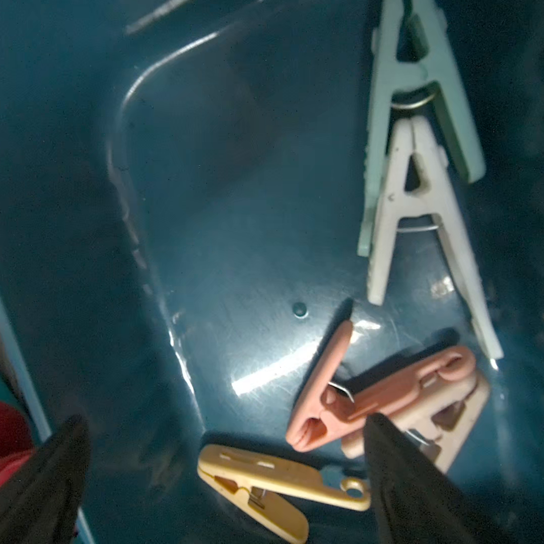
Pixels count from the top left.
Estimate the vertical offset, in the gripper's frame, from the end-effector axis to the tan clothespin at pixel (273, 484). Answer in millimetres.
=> For the arm to point straight at the tan clothespin at pixel (273, 484), its up/down shift in the gripper frame is 72 mm down.
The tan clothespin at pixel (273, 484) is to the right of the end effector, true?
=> yes
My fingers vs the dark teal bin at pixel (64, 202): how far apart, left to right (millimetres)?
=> Roughly 64 mm to the left for the dark teal bin at pixel (64, 202).
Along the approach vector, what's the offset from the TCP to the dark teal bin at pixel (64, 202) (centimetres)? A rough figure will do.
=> Around 6 cm forward.
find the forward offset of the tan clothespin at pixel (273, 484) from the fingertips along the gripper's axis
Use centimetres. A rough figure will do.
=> About 3 cm, forward only.
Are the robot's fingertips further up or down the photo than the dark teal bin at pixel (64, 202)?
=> In the photo, the robot's fingertips appear further down.
